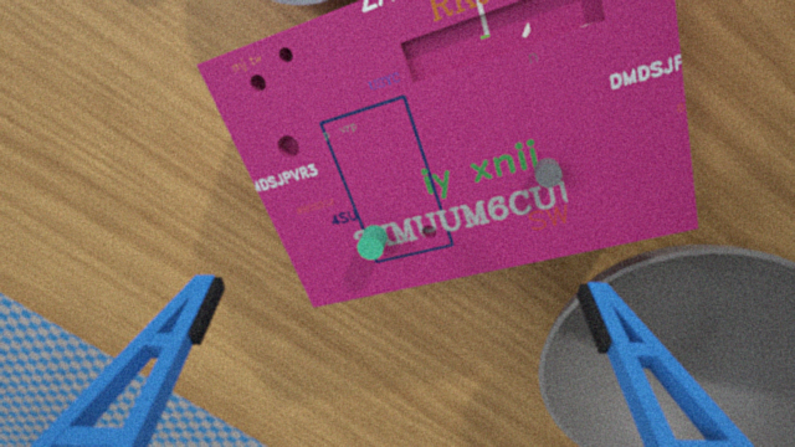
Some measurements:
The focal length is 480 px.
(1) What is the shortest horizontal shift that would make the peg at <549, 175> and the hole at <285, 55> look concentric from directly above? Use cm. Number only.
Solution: 13
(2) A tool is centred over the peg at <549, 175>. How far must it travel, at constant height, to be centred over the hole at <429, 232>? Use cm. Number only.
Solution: 6
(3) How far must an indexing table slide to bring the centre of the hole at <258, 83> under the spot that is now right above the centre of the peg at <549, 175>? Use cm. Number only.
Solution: 14
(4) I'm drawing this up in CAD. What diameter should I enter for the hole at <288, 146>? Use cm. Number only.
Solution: 1
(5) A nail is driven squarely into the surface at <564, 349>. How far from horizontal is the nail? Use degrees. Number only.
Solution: 40
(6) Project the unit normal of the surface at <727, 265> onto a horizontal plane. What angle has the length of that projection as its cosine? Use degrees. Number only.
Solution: 46
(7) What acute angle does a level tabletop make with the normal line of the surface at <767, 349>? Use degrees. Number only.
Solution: 45
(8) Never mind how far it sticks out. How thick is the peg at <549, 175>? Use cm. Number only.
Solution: 1
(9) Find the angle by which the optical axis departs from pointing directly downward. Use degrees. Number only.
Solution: 27
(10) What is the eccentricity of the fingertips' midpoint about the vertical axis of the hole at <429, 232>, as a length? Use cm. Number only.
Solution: 4
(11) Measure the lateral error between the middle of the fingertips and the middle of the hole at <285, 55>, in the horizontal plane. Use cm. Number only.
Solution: 8
